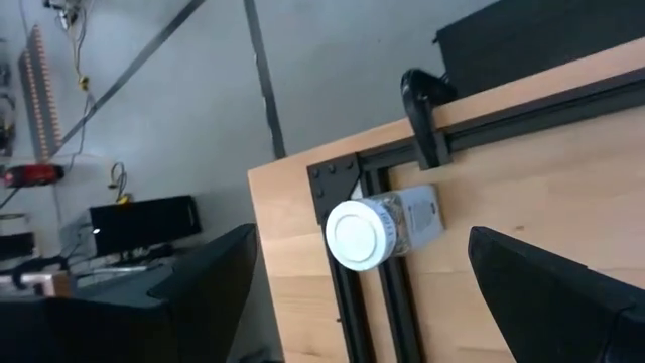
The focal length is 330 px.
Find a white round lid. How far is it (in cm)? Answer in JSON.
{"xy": [359, 228], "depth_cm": 20.0}
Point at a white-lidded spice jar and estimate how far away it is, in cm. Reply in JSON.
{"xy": [381, 226], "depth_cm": 19.3}
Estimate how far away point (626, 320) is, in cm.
5.5
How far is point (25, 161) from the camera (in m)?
4.115
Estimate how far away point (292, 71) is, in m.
1.481
